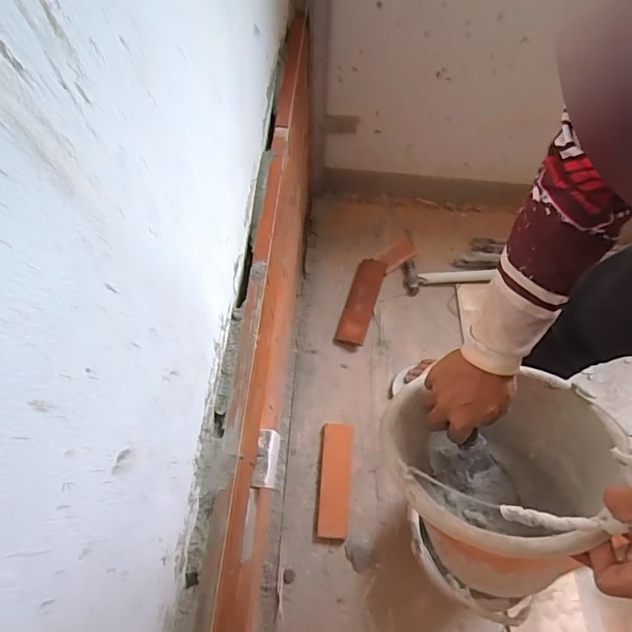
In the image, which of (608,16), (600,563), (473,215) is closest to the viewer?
(600,563)

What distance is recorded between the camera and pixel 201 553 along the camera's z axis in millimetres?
474

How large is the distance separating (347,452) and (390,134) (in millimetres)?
745

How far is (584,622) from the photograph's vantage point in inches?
36.34

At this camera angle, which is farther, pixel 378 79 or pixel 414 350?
pixel 414 350

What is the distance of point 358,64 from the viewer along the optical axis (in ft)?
2.847

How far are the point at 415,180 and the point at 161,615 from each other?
1120 mm

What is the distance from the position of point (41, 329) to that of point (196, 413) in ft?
0.935

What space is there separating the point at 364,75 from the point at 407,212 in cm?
41.2

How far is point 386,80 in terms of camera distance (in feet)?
3.005

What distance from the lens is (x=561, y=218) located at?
0.409 meters

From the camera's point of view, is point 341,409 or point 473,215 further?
point 473,215

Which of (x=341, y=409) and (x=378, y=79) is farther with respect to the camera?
(x=341, y=409)

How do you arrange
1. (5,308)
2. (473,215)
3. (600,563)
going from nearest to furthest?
(5,308) < (600,563) < (473,215)

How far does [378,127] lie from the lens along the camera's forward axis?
3.494ft

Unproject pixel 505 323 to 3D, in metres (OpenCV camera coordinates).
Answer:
(0.191, 0.008, 0.464)

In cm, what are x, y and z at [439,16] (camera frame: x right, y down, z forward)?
(20.8, -50.7, 77.8)

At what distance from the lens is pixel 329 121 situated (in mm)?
1062

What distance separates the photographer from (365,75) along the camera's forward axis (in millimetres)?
901

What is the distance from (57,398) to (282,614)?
905 mm

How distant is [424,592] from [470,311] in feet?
2.092

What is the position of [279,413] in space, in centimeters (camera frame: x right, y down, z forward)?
(-8.4, 22.7, 107.0)

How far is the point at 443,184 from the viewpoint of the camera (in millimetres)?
1235
